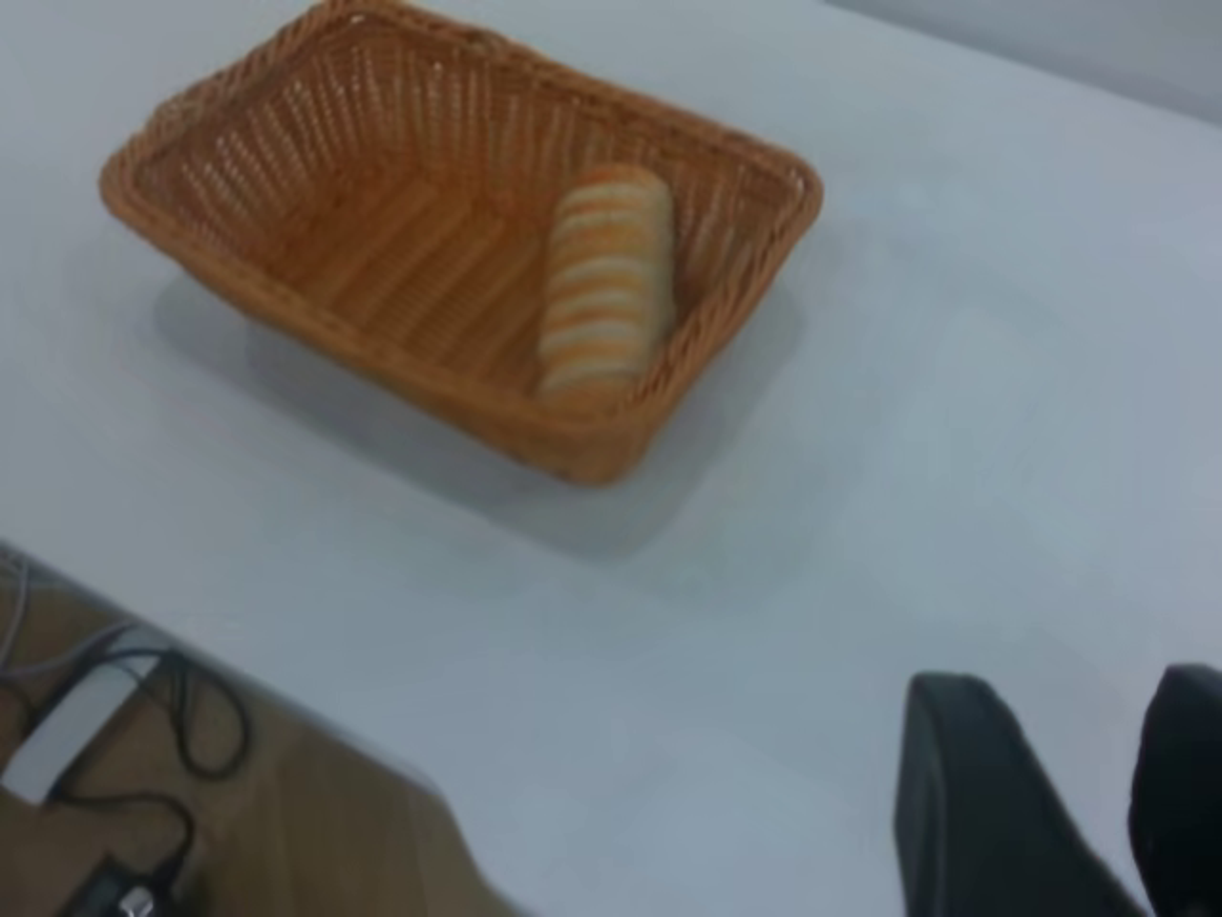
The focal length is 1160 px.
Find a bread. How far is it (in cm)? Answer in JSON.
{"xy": [608, 297], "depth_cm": 52.9}
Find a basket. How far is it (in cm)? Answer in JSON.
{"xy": [358, 182], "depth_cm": 64.2}
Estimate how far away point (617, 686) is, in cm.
48.2
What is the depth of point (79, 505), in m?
0.533
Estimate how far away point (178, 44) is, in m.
0.729
